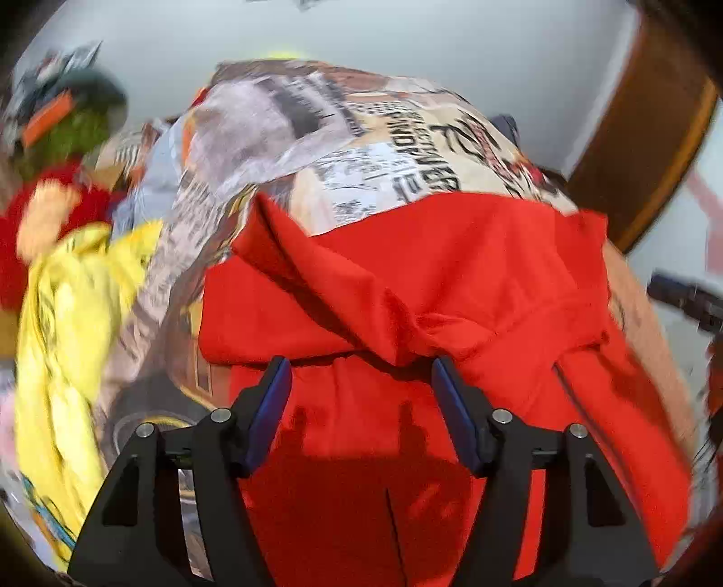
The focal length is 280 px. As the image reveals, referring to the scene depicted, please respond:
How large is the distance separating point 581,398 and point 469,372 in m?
0.127

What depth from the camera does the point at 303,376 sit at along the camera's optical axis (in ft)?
0.639

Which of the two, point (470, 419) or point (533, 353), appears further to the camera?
point (533, 353)

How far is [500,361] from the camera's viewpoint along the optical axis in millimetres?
149

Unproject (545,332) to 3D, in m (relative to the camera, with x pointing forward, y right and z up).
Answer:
(0.177, 0.140, -0.031)

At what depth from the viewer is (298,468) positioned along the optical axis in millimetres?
153

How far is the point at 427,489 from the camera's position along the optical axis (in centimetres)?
13.7

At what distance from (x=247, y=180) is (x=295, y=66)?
324 mm

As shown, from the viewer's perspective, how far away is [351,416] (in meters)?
0.173

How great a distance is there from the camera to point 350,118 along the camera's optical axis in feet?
1.459

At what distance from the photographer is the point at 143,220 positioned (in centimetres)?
28.6

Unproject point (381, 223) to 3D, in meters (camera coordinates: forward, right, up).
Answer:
(0.247, 0.018, 0.062)

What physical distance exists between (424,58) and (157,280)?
141.8cm

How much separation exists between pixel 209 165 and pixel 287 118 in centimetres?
14.6

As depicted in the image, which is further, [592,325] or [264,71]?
[264,71]

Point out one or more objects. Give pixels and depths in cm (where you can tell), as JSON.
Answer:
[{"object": "large red hooded jacket", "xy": [453, 279], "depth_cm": 20.8}, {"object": "wooden door", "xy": [641, 135]}, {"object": "bed", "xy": [370, 149], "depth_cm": 42.1}, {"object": "yellow garment", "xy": [64, 307]}]

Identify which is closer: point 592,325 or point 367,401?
point 367,401

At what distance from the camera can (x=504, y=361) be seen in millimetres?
150
